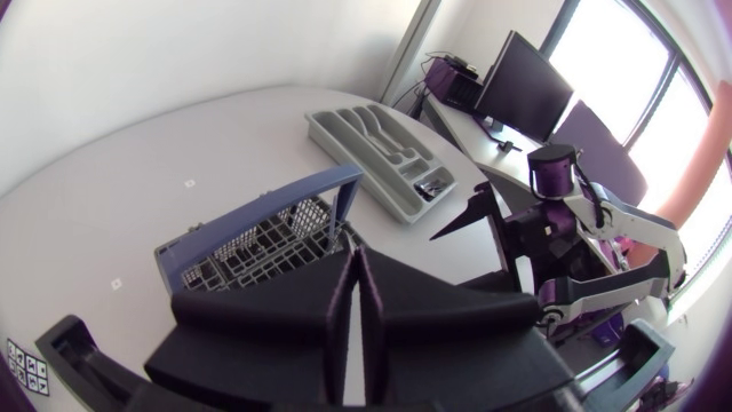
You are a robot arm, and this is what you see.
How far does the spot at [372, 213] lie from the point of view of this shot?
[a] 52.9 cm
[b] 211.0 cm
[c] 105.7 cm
a
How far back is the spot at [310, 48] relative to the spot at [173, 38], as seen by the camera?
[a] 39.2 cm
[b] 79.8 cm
a
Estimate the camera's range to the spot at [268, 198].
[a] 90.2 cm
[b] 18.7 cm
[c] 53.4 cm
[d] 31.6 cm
b
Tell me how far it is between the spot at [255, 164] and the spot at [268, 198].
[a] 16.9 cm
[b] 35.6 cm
b
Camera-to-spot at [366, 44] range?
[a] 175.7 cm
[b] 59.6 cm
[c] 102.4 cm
c
